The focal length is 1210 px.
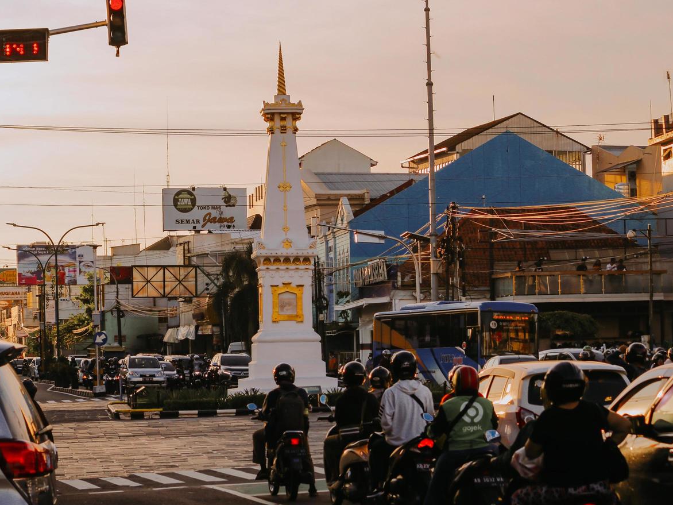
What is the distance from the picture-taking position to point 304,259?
1675 inches

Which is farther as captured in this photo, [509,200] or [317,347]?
[509,200]

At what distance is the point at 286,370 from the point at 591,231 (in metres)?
59.4

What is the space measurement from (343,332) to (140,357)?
24.8 m

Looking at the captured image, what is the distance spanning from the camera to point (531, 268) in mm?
66589

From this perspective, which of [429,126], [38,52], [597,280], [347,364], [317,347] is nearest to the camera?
[347,364]

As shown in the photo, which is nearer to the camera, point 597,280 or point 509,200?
point 597,280

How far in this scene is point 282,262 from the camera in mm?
42373

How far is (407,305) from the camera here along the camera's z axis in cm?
4376

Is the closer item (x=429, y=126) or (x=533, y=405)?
(x=533, y=405)

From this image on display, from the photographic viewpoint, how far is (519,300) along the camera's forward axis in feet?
204

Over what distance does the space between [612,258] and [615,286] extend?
3961mm

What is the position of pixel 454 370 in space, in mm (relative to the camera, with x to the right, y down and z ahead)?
(1065, 1068, 10973)

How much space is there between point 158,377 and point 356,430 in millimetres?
39455

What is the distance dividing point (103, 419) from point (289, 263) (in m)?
9.67

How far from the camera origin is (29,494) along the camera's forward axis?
230 inches

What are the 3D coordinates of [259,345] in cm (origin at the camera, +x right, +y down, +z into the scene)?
(-271, 327, 4257)

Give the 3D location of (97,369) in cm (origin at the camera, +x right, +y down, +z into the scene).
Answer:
(-1049, 511, 5295)

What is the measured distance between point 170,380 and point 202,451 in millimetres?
28660

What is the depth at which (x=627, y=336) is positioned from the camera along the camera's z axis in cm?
6326

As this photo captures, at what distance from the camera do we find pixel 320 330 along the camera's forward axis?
72.4 meters

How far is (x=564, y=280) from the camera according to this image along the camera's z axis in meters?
63.5

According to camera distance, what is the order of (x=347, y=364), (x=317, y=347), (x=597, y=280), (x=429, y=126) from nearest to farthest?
(x=347, y=364) → (x=317, y=347) → (x=429, y=126) → (x=597, y=280)
